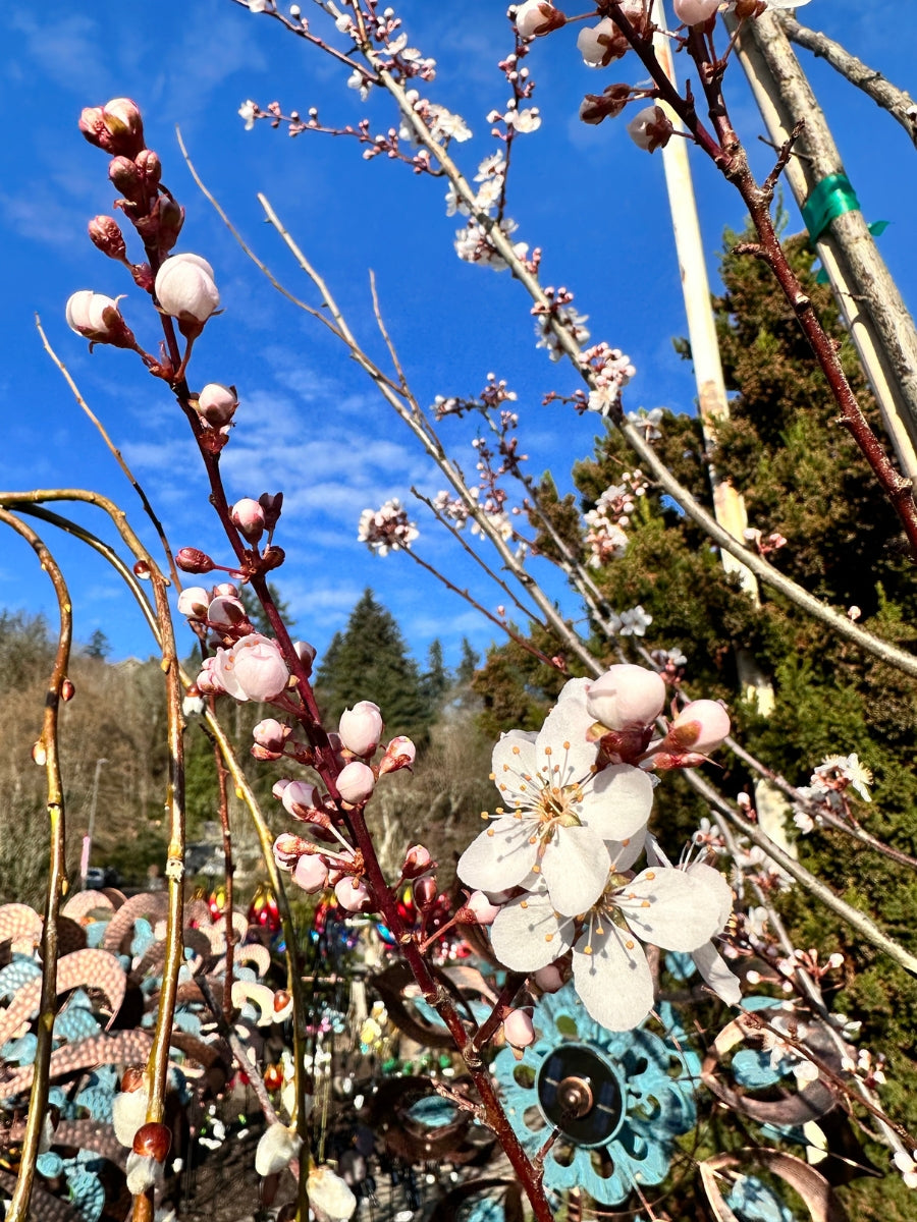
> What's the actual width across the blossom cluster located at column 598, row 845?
39 mm
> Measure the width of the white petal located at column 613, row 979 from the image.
8 mm
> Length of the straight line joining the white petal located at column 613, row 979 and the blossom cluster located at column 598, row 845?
17 mm
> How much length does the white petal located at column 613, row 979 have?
12 mm
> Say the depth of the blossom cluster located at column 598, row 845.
94 mm
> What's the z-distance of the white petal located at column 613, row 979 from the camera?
98 mm
